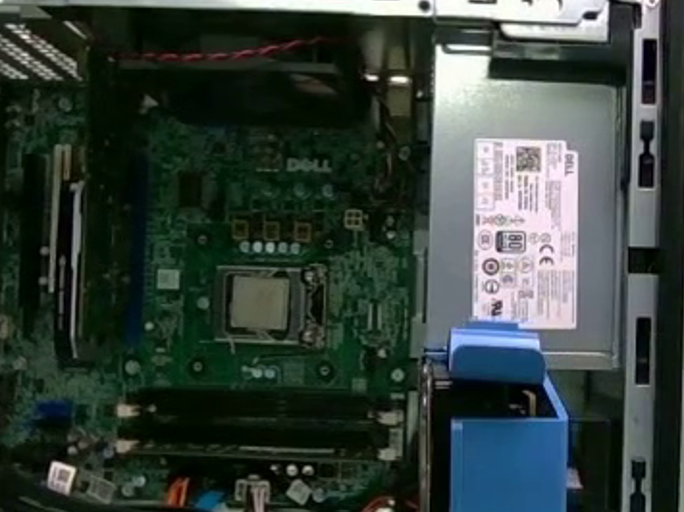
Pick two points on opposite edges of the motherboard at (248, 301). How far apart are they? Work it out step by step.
True span ~ 24.1 cm
Endpoints: (3, 289), (411, 309)
Span in pixels = sqrt((411 - 3)**2 + (309 - 289)**2) = 408 px
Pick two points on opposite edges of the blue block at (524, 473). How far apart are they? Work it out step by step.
True span ~ 1.9 cm
Endpoints: (452, 472), (566, 474)
Span in pixels = sqrt((566 - 452)**2 + (474 - 472)**2) = 114 px
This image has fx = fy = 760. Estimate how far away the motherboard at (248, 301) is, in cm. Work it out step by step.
Depth = focal length * true span / span in pixels = 760 * 24.1 / 408 = 44.9 cm
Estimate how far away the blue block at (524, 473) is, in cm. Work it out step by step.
Depth = focal length * true span / span in pixels = 760 * 1.9 / 114 = 12.7 cm
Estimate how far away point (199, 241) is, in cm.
44.8
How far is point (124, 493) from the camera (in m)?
0.441
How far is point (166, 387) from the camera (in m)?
0.443
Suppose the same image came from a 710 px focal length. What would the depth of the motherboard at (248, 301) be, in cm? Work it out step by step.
Depth = focal length * true span / span in pixels = 710 * 24.1 / 408 = 41.9 cm
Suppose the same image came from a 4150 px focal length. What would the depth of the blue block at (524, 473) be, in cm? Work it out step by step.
Depth = focal length * true span / span in pixels = 4150 * 1.9 / 114 = 69.2 cm
